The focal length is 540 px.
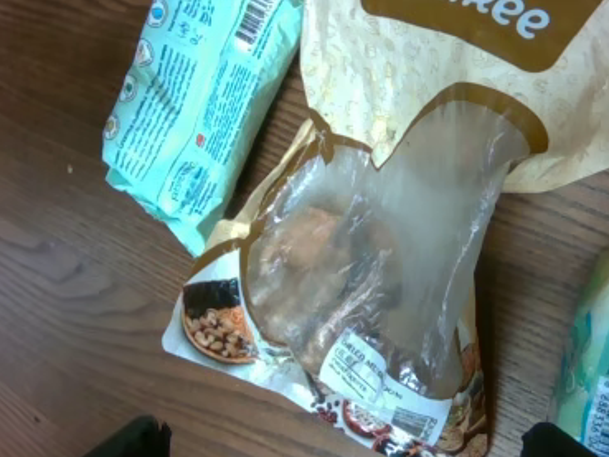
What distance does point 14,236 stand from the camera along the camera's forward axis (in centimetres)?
37.2

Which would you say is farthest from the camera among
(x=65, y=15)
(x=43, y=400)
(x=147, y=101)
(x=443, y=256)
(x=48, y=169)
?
(x=43, y=400)

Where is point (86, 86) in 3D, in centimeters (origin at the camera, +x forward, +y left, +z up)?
(31.6, 12.0, 7.9)

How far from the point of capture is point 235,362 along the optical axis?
0.23 metres

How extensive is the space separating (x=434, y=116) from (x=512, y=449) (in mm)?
137

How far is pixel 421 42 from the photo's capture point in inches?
6.09

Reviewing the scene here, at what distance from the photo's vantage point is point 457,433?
182 millimetres

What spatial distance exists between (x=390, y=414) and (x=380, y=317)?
0.04m

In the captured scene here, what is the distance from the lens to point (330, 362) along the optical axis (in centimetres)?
19.3

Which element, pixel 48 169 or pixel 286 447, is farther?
pixel 48 169

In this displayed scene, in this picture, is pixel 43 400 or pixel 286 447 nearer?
pixel 286 447

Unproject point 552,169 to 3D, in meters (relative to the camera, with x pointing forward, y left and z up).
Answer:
(0.148, -0.071, 0.017)

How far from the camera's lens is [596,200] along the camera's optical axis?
17.8 cm

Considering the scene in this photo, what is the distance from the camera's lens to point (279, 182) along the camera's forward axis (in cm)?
22.1

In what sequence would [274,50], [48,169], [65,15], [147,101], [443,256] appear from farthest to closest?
[48,169], [65,15], [147,101], [274,50], [443,256]

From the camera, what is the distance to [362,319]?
0.605 ft

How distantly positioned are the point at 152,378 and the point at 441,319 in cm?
21.1

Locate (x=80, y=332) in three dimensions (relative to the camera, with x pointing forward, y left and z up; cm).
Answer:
(34.6, 13.8, -6.5)

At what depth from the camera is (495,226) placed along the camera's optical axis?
19.8cm

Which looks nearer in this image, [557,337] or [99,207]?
[557,337]

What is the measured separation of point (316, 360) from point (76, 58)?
229 millimetres

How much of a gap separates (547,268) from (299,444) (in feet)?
0.48
